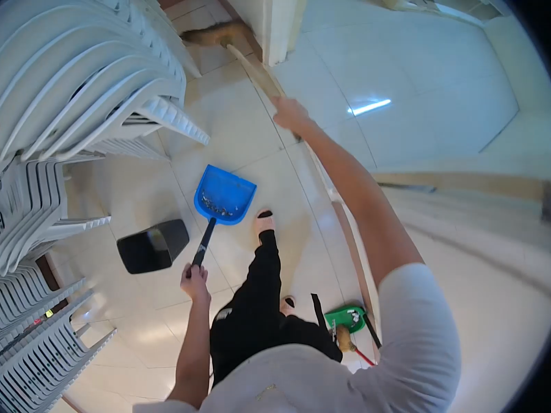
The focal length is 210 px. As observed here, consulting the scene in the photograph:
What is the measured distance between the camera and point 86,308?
1079mm

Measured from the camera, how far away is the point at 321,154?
0.37 m

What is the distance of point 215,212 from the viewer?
1.07m

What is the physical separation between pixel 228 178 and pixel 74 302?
1486 millimetres

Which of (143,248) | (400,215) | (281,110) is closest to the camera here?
(281,110)

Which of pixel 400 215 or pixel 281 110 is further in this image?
pixel 400 215

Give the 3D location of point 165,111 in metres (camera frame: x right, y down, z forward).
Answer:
(-0.307, -0.275, 0.499)

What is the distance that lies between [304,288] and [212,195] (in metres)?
0.74

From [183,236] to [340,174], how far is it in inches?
39.14

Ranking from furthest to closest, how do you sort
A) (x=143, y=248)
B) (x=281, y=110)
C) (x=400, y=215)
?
1. (x=143, y=248)
2. (x=400, y=215)
3. (x=281, y=110)

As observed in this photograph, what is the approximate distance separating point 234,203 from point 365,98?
0.93 meters

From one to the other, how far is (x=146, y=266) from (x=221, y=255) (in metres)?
0.42

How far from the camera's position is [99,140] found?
42.5cm

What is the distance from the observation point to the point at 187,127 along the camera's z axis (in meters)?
0.70

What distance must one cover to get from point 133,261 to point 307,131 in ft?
2.99

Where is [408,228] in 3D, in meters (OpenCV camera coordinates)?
(0.322, 0.053, 0.434)

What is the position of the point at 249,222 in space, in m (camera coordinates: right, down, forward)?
(-0.140, 0.090, 1.145)

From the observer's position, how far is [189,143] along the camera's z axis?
1047 millimetres

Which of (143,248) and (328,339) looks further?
(143,248)

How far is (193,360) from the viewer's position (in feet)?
1.11

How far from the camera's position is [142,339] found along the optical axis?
1.14 m

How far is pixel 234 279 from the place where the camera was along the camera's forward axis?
1.12 meters
